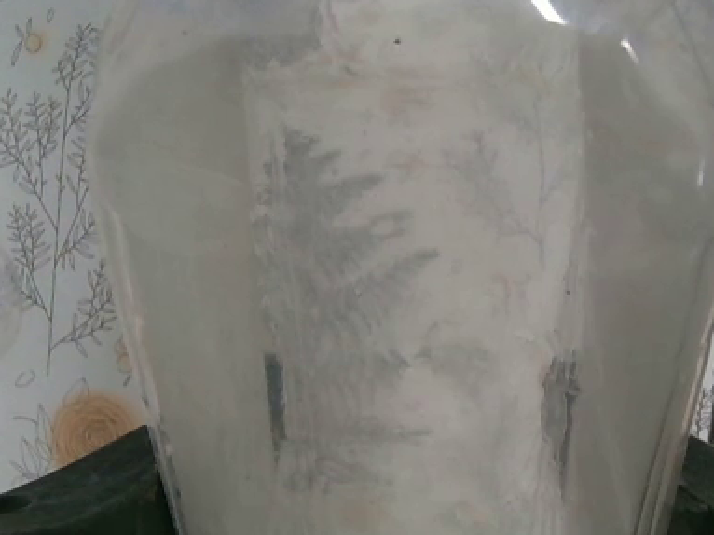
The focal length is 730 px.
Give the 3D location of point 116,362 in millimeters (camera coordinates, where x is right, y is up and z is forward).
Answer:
(-105, -42, 327)

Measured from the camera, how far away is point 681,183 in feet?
0.909

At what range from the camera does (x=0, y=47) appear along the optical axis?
34.2 cm

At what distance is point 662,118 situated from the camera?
0.276 metres

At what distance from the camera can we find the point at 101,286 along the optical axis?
32.9cm

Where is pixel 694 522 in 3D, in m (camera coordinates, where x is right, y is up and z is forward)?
(0.034, -0.026, 0.071)

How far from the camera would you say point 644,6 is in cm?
28.1

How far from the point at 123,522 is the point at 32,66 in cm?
31.3

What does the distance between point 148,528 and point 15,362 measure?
290 millimetres

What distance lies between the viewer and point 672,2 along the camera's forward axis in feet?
0.928

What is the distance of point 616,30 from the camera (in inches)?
10.76

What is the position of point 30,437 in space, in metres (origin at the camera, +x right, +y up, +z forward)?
(-0.146, -0.076, 0.336)

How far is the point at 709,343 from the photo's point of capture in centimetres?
27.8

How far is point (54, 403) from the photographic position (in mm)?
333
